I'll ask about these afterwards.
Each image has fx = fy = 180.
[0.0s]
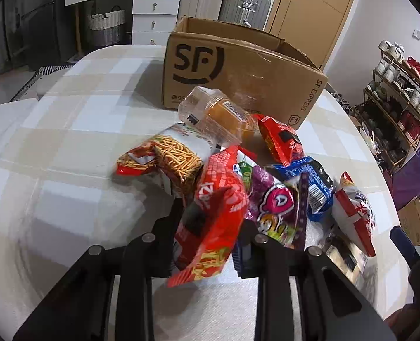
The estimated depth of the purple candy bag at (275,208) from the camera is 12.6cm.
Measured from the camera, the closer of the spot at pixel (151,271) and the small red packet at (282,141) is the spot at pixel (151,271).
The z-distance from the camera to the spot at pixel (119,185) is 15.4cm.
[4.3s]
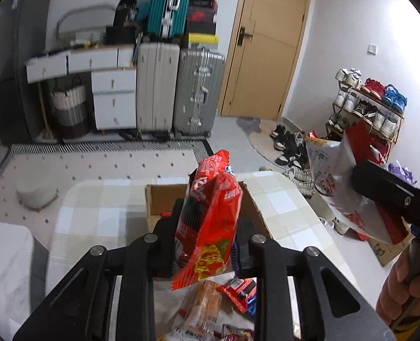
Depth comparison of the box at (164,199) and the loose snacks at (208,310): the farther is the box.
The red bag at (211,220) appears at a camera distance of 7.8cm.
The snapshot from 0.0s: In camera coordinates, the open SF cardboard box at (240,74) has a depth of 18.0cm.
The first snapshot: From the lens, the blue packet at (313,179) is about 17.2cm away.
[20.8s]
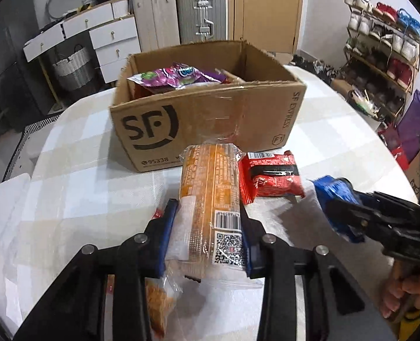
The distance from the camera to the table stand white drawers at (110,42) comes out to 92.1cm.
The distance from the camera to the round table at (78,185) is 20.9cm.
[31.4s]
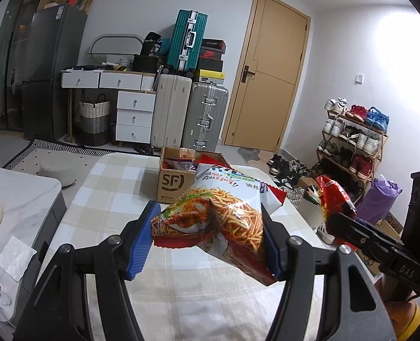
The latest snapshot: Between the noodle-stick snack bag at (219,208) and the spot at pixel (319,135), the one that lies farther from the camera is the spot at pixel (319,135).
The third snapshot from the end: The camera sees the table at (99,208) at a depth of 38.6cm.
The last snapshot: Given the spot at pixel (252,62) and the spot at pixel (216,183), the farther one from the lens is the spot at pixel (252,62).
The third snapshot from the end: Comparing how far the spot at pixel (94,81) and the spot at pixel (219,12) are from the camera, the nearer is the spot at pixel (94,81).
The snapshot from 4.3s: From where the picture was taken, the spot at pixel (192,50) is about 115.9cm away.
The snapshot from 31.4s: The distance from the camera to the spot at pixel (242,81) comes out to 217.6cm.
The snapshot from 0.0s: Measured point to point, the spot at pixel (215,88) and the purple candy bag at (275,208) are 14.8cm apart.
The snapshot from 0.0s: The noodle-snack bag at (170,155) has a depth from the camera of 11.1cm.
